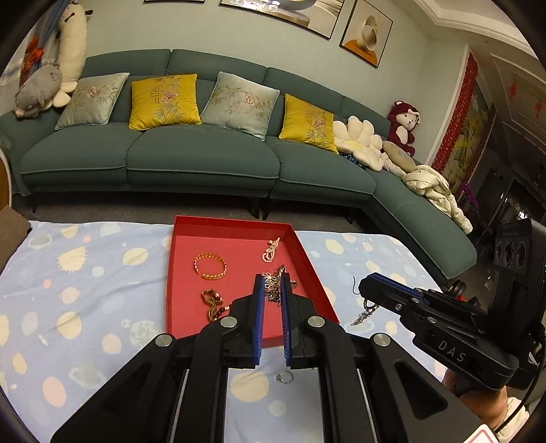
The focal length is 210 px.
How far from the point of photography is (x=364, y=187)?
120.2 centimetres

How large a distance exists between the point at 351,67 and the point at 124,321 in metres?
2.189

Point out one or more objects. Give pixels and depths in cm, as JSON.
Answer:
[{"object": "red tray", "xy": [244, 250], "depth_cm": 41.9}]

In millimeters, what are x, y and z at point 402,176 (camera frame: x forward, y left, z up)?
(1505, -1080, 445)

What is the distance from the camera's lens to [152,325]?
0.239m

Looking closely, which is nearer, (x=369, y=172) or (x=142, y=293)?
(x=142, y=293)

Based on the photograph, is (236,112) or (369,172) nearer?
(236,112)

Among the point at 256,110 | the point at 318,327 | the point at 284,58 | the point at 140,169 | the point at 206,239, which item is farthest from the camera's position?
the point at 284,58

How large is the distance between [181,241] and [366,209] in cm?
123.5

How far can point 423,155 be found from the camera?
175.1cm

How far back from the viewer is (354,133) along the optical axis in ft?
4.855

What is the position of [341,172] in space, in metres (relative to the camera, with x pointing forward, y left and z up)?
(1.133, -0.379, 0.320)

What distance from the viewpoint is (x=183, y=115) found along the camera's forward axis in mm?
964

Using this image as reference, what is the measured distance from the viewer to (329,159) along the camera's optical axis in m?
1.170

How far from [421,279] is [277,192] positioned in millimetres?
783

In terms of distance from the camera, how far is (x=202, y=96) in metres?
1.071

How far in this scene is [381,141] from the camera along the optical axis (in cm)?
166.3

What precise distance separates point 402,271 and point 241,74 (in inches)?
58.26
